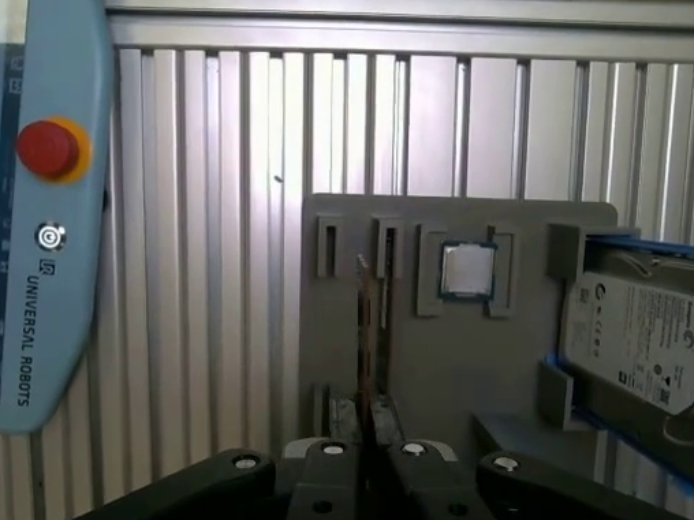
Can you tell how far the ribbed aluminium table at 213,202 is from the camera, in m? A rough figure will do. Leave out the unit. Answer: 0.34
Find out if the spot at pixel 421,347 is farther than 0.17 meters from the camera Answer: yes
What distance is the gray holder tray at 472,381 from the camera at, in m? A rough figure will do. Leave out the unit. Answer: 0.36
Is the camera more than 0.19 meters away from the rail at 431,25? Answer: yes
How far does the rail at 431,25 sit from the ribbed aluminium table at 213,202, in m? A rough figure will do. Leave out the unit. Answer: 0.18
